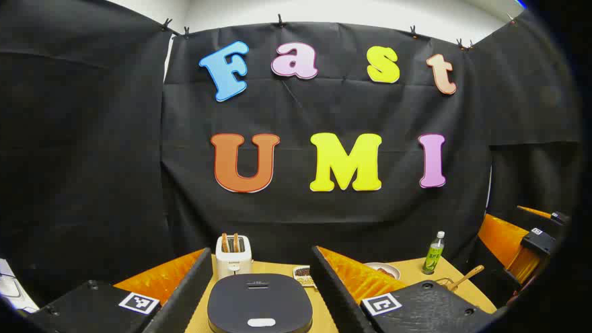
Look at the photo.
Input: please estimate depth for the white toaster-shaped box at pixel 233,255
In metres, please.
Output: about 0.566 meters
Input: What is the distance between the camera and the green bottle at pixel 434,252 in metres?
Output: about 0.608 meters
Input: depth of pixel 208,193
In metres, please.
Output: about 0.889 meters
Input: Pixel 329,52 — depth in metres?
Output: about 0.933 meters
Input: please estimate depth for pixel 293,220
In metres, please.
Output: about 0.887 meters
Input: If I'm looking through this camera, how far away is pixel 254,179 in metres?
Output: about 0.914 meters
Input: Find the distance between pixel 130,227 and the camera. In metres, please.
Output: about 0.676 meters
